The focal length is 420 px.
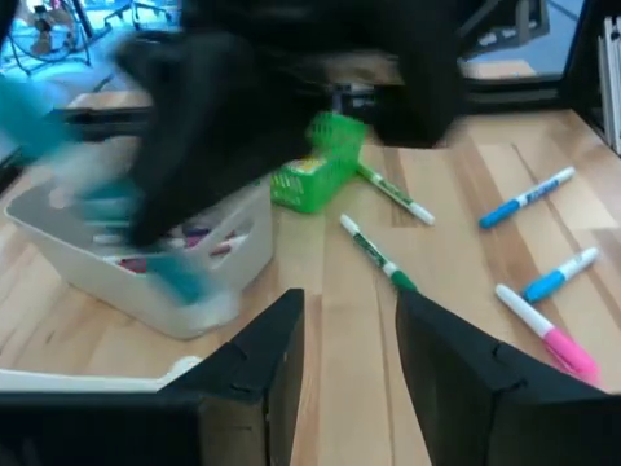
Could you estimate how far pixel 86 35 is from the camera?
3811 millimetres

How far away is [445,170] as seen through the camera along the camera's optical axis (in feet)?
1.513

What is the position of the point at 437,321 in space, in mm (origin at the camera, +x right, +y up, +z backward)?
(26, -18, -85)

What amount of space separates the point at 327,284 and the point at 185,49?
0.797 feet

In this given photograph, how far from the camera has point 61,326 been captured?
1.135 ft

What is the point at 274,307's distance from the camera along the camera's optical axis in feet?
0.304

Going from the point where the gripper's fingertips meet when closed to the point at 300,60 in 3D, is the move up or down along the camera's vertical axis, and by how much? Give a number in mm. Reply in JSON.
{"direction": "up", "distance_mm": 78}

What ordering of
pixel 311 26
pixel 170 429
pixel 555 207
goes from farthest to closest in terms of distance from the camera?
pixel 555 207 → pixel 311 26 → pixel 170 429

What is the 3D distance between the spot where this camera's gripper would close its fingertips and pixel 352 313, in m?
0.221

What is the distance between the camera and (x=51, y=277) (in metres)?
0.394

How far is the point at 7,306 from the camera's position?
371mm

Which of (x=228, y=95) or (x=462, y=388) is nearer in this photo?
(x=462, y=388)

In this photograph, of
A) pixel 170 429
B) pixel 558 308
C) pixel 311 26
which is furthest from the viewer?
pixel 558 308

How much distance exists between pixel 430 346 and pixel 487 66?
680 millimetres

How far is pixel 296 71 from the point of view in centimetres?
14.3

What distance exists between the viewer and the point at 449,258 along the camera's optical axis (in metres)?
0.359

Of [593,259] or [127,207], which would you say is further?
[593,259]

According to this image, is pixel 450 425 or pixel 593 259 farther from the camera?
pixel 593 259

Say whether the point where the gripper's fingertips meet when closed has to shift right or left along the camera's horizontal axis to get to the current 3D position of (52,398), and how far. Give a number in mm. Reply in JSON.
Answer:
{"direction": "left", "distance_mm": 33}

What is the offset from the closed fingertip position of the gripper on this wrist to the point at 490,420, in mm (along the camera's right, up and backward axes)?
(15, -7, 49)

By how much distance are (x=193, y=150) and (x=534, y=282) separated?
283 mm

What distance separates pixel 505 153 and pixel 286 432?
473mm

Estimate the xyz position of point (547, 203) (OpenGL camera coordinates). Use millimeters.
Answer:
(229, 28, -399)

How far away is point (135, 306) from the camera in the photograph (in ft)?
1.042

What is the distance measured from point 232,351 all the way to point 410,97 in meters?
0.084

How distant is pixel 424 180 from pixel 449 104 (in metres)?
0.339

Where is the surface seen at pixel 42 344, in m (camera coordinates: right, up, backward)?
(-0.215, -0.090, -0.334)
